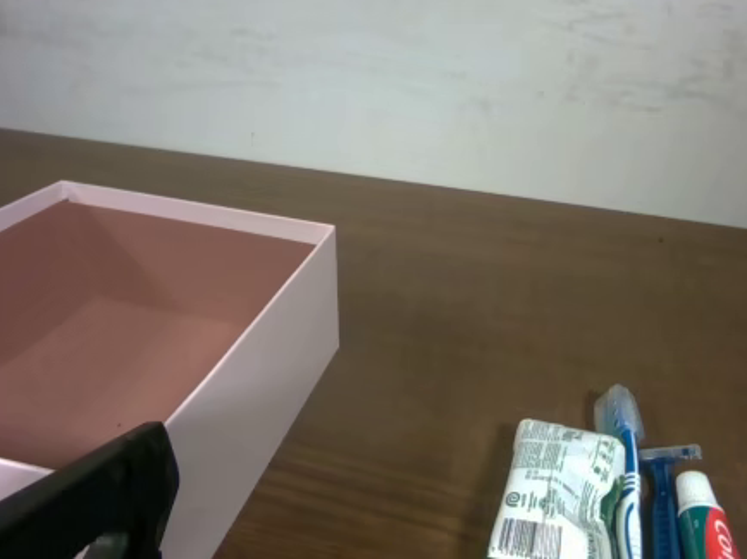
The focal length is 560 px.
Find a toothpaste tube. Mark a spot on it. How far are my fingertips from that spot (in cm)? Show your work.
Where the fingertips would meet: at (441, 452), depth ≈ 9.5 cm
Toothpaste tube: at (701, 518), depth ≈ 25.7 cm
Ahead = object depth - fingertip depth = 25.7 - 9.5 = 16.2 cm
Right of the fingertips ≈ 12.0 cm
Down from the fingertips ≈ 9.1 cm
Distance = sqrt(ahead^2 + right^2 + down^2) = sqrt(16.2^2 + 12.0^2 + 9.1^2) = 22.1 cm
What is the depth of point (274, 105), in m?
0.629
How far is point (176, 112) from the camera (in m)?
0.654
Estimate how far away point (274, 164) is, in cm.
66.0
